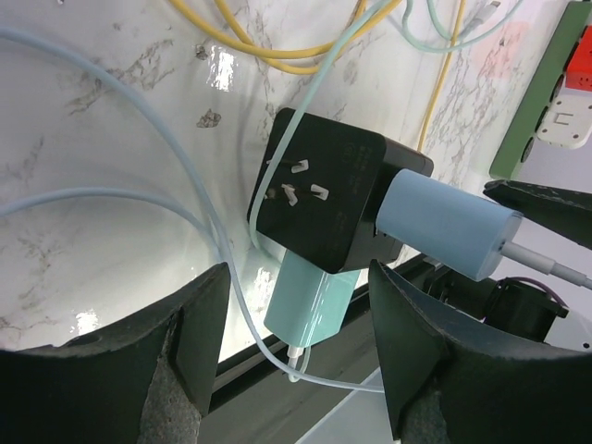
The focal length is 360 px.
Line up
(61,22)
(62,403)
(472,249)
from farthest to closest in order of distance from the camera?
1. (472,249)
2. (61,22)
3. (62,403)

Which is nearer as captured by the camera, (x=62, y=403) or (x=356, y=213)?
(x=62, y=403)

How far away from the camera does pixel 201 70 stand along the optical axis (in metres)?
0.133

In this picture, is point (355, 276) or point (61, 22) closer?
point (61, 22)

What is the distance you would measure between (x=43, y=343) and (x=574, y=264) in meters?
0.845

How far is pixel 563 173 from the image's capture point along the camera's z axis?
2.220 ft

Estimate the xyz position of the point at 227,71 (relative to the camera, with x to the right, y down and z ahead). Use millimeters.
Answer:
(-29, -59, 141)

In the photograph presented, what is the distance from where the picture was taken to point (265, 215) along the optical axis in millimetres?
170

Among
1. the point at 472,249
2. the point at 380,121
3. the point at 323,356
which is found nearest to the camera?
the point at 472,249

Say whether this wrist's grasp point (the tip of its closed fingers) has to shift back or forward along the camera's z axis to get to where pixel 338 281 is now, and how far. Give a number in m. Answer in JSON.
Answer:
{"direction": "forward", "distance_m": 0.019}

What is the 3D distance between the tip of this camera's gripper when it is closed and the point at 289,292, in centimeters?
2.5

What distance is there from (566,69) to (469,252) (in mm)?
504

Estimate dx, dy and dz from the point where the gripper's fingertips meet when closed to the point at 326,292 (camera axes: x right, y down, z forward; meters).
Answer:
(0.013, 0.013, 0.015)

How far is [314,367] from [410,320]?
23.7 centimetres

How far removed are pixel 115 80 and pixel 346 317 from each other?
0.898 feet

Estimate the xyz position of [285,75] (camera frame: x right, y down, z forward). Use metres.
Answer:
(-0.007, -0.067, 0.164)

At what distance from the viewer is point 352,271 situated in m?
0.175

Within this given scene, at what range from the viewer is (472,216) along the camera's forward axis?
0.120 metres

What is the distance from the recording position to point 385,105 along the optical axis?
23.6 cm

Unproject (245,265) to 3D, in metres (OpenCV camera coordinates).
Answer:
(-0.030, 0.023, 0.194)

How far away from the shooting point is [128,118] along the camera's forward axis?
0.120 metres

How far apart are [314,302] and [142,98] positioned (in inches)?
4.20

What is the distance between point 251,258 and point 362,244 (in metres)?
0.070

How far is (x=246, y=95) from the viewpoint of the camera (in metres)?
0.152

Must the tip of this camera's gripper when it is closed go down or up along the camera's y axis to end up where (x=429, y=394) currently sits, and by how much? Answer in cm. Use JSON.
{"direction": "down", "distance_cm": 1.8}

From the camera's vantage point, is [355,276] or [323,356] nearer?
[355,276]

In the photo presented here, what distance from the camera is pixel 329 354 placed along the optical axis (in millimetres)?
321
